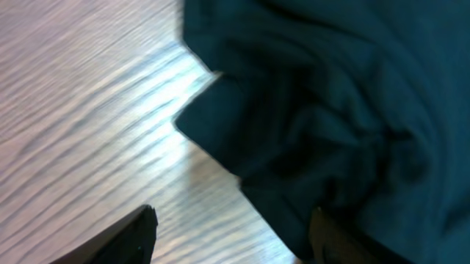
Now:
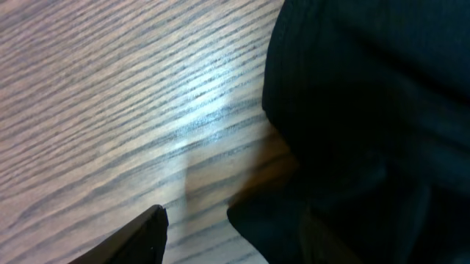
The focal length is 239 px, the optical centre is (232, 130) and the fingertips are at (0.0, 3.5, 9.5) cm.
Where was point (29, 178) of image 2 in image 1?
[19, 124]
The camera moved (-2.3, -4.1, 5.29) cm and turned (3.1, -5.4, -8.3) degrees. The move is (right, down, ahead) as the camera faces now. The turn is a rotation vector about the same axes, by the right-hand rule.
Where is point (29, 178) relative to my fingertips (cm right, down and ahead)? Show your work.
In image 1: (19, 124)
Lens distortion: small
Without the rotation = (19, 124) rotated by (-3.1, 5.4, 8.3) degrees = (59, 110)
Parallax in y = 110 - 178 = -68 px
Pixels from centre = 110 - 130 = -20 px
Depth = (focal length * move down - pixels from centre * move ahead) / parallax = (239 * (-4.1) - (-20) * 5.29) / (-68) = (-979.9 - (-105.8)) / (-68) = -874.1 / (-68) = 12.9 cm
Right of the camera = (x - centre x) * depth / focal length = (29 - 232) * 12.9 / 239 = -11.0 cm
Down from the camera = (y - centre y) * depth / focal length = (178 - 130) * 12.9 / 239 = 2.6 cm
Offset = (right, down, depth) - fingertips = (-11.0, 2.6, 12.9) - (0.0, 3.5, 9.5) = (-11.0, -0.9, 3.4) cm
Between the fingers? no
